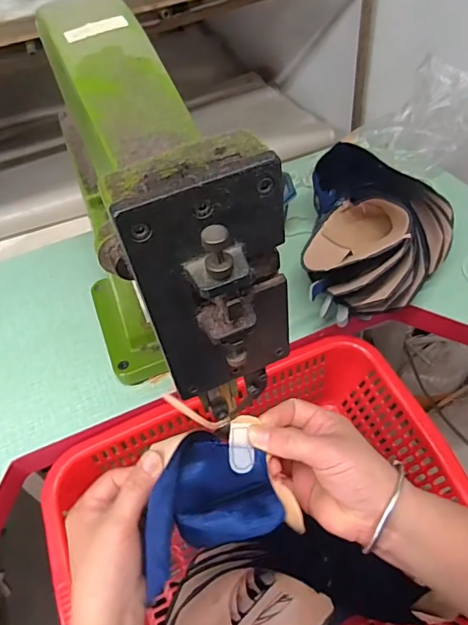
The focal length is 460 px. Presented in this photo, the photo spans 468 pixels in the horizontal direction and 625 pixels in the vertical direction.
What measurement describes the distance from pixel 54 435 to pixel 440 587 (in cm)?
40.7

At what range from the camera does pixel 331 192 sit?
2.107ft

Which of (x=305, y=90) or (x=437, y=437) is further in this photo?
(x=305, y=90)

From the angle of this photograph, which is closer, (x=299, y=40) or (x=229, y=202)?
(x=229, y=202)

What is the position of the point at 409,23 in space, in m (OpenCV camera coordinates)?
(0.477, -0.784, 1.253)

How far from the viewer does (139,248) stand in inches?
7.99

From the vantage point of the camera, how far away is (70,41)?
0.311m

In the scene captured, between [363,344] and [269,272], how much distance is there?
364 mm

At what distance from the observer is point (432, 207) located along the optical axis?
57.2cm

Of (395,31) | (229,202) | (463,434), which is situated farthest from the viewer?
(395,31)

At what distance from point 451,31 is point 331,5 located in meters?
0.525

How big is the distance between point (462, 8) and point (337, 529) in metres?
1.283

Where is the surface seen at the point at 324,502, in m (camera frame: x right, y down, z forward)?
(0.065, 0.137, 0.334)

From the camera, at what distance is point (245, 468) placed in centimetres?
33.0

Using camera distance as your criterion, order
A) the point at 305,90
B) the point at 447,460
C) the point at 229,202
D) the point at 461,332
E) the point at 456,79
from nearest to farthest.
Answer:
the point at 229,202 < the point at 447,460 < the point at 461,332 < the point at 456,79 < the point at 305,90

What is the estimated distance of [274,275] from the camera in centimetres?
25.2

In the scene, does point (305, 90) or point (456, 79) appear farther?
point (305, 90)

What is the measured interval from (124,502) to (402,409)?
1.163ft

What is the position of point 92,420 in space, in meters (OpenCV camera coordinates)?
(-0.162, 0.123, 0.535)

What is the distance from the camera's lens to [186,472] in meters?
0.335

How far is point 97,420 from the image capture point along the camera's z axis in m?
0.533

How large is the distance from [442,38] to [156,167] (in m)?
1.319

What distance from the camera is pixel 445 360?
112.6 centimetres
